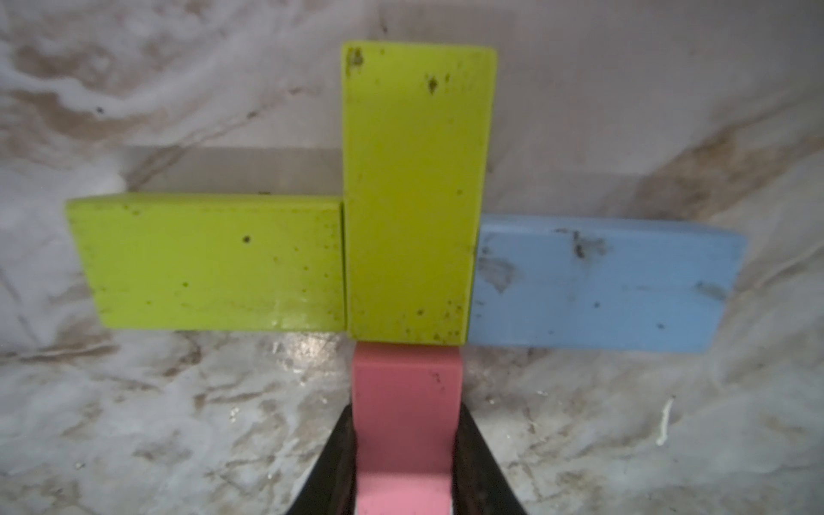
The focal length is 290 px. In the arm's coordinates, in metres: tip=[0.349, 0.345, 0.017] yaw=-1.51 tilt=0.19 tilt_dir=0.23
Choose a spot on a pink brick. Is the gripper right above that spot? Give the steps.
Pink brick: at (406, 383)
Going straight down, the gripper lands at: (408, 420)
Offset right in the picture ≈ 0.000 m
Offset up in the picture ≈ 0.025 m
Picture right, in the arm's axes = (cos(yaw), sin(yaw)) = (cos(-1.51), sin(-1.51)) = (0.061, -0.998)
Picture up, in the arm's axes = (-sin(yaw), cos(yaw)) = (0.998, 0.061)
Move = offset right · picture right + offset up · picture up = 0.000 · (0.061, -0.998) + 0.025 · (0.998, 0.061) = (0.025, 0.002) m
Goal = tip + move = (0.349, 0.345) + (0.025, 0.002) = (0.374, 0.347) m
Length of the move = √(0.025² + 0.002²) = 0.025 m
Lined up (within 0.02 m)? 0.025 ≥ 0.02, so no
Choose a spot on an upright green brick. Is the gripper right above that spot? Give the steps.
Upright green brick: at (417, 191)
Going straight down, the gripper lands at: (408, 420)
Offset right in the picture ≈ 0.002 m
Offset up in the picture ≈ 0.070 m
Picture right, in the arm's axes = (cos(yaw), sin(yaw)) = (cos(-1.51), sin(-1.51)) = (0.061, -0.998)
Picture up, in the arm's axes = (-sin(yaw), cos(yaw)) = (0.998, 0.061)
Move = offset right · picture right + offset up · picture up = 0.002 · (0.061, -0.998) + 0.070 · (0.998, 0.061) = (0.070, 0.002) m
Goal = tip + move = (0.349, 0.345) + (0.070, 0.002) = (0.419, 0.347) m
Length of the move = √(0.070² + 0.002²) = 0.070 m
Lined up (within 0.02 m)? 0.070 ≥ 0.02, so no
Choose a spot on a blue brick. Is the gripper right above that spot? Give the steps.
Blue brick: at (602, 285)
Going straight down, the gripper lands at: (408, 420)
Offset right in the picture ≈ 0.045 m
Offset up in the picture ≈ 0.050 m
Picture right, in the arm's axes = (cos(yaw), sin(yaw)) = (cos(-1.51), sin(-1.51)) = (0.061, -0.998)
Picture up, in the arm's axes = (-sin(yaw), cos(yaw)) = (0.998, 0.061)
Move = offset right · picture right + offset up · picture up = 0.045 · (0.061, -0.998) + 0.050 · (0.998, 0.061) = (0.053, -0.042) m
Goal = tip + move = (0.349, 0.345) + (0.053, -0.042) = (0.402, 0.303) m
Length of the move = √(0.053² + (-0.042)²) = 0.068 m
Lined up (within 0.02 m)? 0.068 ≥ 0.02, so no
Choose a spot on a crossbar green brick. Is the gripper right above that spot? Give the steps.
Crossbar green brick: at (209, 262)
Going straight down, the gripper lands at: (408, 420)
Offset right in the picture ≈ -0.045 m
Offset up in the picture ≈ 0.055 m
Picture right, in the arm's axes = (cos(yaw), sin(yaw)) = (cos(-1.51), sin(-1.51)) = (0.061, -0.998)
Picture up, in the arm's axes = (-sin(yaw), cos(yaw)) = (0.998, 0.061)
Move = offset right · picture right + offset up · picture up = -0.045 · (0.061, -0.998) + 0.055 · (0.998, 0.061) = (0.052, 0.048) m
Goal = tip + move = (0.349, 0.345) + (0.052, 0.048) = (0.401, 0.393) m
Length of the move = √(0.052² + 0.048²) = 0.071 m
Lined up (within 0.02 m)? 0.071 ≥ 0.02, so no
